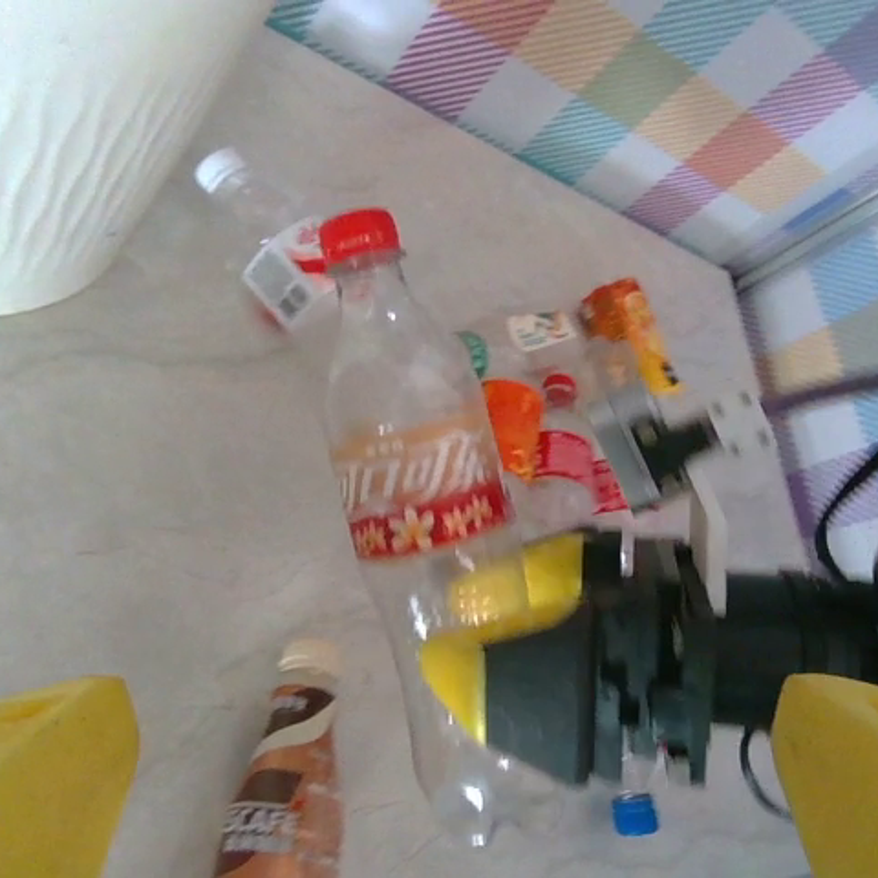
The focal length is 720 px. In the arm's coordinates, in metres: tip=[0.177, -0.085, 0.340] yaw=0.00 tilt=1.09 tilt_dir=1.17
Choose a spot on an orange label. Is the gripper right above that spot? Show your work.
Orange label: at (419, 489)
Going straight down, the gripper lands at: (15, 799)
Error right in the picture: about 0.071 m
Error up in the picture: about 0.094 m
Picture right, in the arm's axes = (cos(yaw), sin(yaw)) = (cos(0.00), sin(0.00)) = (1.000, 0.000)
Picture up, in the arm's axes = (-sin(yaw), cos(yaw)) = (0.000, 1.000)
Move = error right * picture right + error up * picture up = 0.071 * (1.000, 0.000) + 0.094 * (0.000, 1.000) = (0.071, 0.094) m
Target = tip + move = (0.177, -0.085) + (0.071, 0.094) = (0.248, 0.009) m
Length of the move = sqrt(0.071^2 + 0.094^2) = 0.118 m
Lined up (within 0.02 m)? 0.118 >= 0.02, so no
